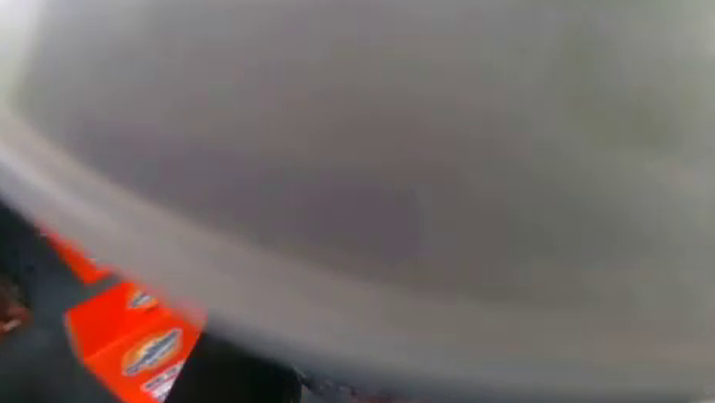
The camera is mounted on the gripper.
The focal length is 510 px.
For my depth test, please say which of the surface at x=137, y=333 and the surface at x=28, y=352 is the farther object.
The surface at x=28, y=352
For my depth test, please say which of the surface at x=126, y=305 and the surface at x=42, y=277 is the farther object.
The surface at x=42, y=277
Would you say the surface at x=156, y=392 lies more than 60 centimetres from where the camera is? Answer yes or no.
No
